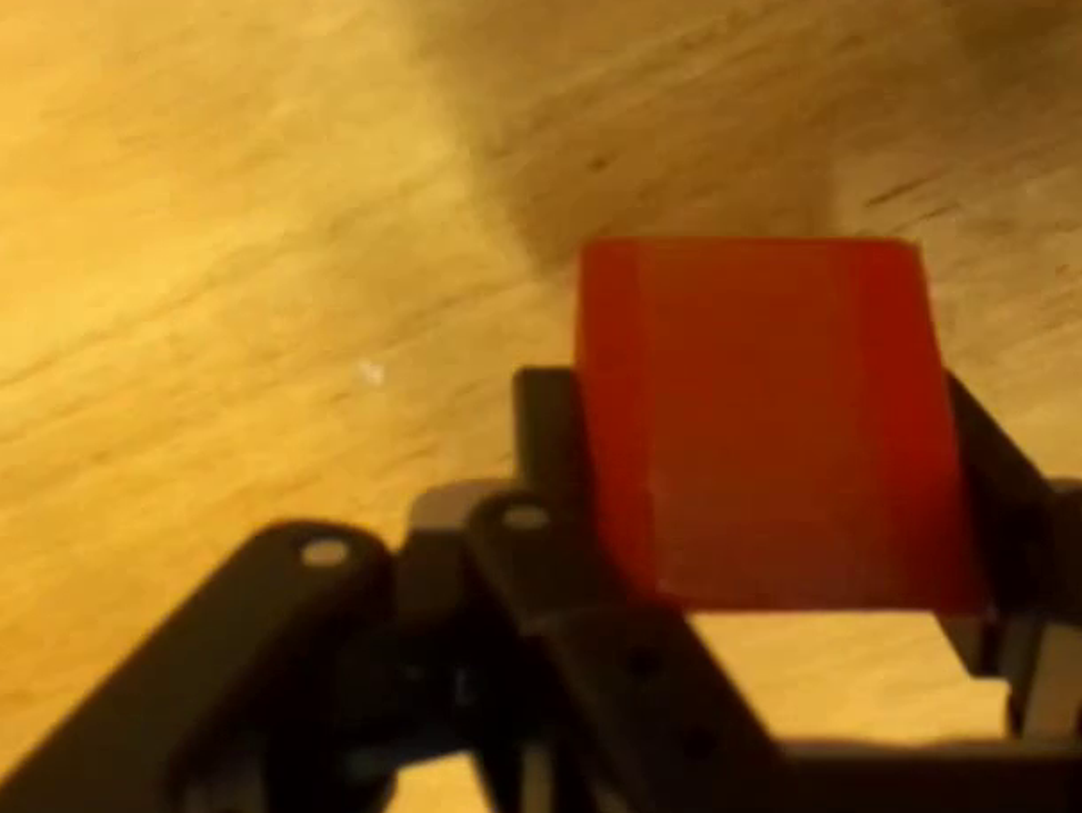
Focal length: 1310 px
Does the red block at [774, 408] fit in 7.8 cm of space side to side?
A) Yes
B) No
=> A
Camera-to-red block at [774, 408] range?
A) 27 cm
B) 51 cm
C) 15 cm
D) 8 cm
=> C
